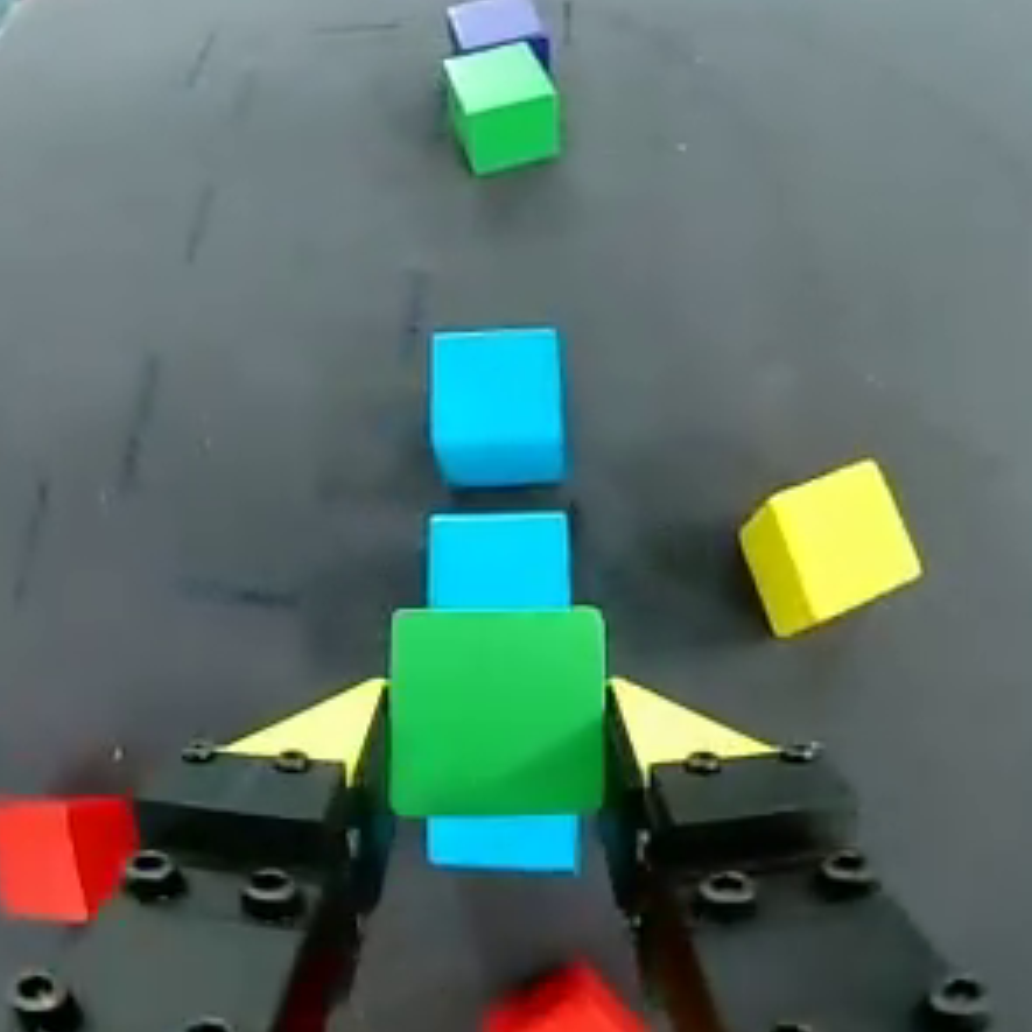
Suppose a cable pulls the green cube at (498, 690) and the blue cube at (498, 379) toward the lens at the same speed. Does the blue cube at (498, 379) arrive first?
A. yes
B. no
B. no
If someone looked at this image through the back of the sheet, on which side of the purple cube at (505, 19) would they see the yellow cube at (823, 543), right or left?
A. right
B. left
B. left
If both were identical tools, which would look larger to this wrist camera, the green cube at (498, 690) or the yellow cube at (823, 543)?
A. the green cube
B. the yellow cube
A. the green cube
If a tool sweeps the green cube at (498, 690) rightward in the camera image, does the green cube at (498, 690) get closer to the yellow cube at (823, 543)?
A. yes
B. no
A. yes
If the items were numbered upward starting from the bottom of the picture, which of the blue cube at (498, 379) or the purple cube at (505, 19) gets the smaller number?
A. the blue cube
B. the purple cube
A. the blue cube
